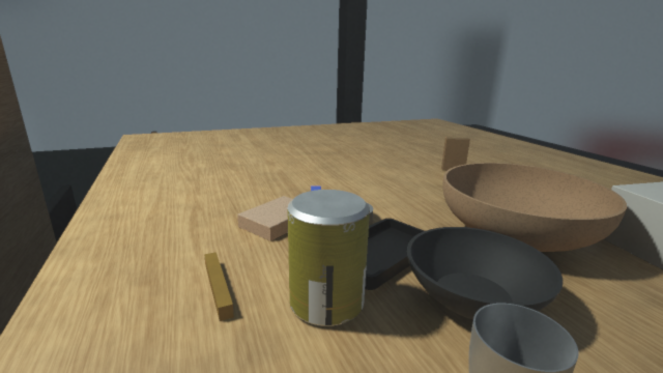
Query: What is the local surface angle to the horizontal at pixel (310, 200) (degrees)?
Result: 0
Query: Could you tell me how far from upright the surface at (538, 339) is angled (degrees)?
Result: 3
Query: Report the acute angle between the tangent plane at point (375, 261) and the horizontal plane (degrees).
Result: 0
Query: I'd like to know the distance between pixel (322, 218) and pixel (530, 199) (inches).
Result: 16.5
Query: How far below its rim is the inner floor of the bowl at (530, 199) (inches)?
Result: 2.8
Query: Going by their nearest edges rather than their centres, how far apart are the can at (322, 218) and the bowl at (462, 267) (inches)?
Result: 1.7
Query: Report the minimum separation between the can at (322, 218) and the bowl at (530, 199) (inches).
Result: 6.4
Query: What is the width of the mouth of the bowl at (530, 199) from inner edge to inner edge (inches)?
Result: 8.2
